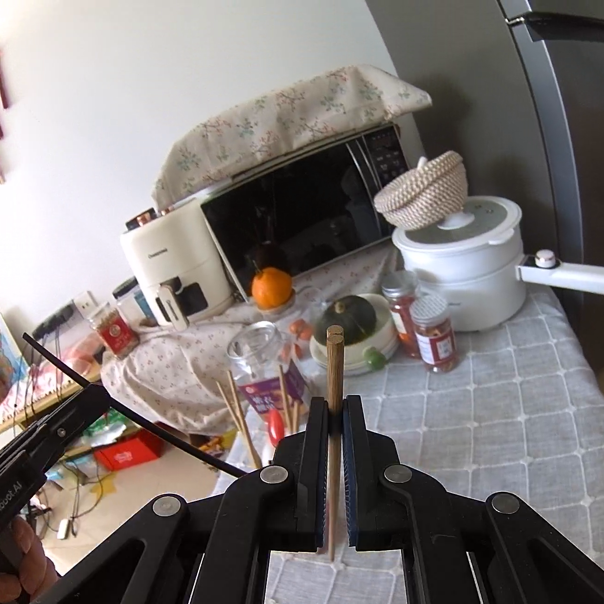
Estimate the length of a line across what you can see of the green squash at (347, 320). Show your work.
True size ≈ 10.7 cm
Endpoints: (318, 320), (376, 320)
Size in the image = 376 - 318 = 58 px
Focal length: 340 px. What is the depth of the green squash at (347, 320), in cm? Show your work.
Depth = focal length × true size / size in the image = 340 × 10.7 / 58 = 62.7 cm
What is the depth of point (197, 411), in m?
0.868
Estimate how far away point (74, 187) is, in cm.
83.8
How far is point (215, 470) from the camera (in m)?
0.940
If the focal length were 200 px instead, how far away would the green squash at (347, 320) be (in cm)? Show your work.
Depth = focal length × true size / size in the image = 200 × 10.7 / 58 = 36.9 cm
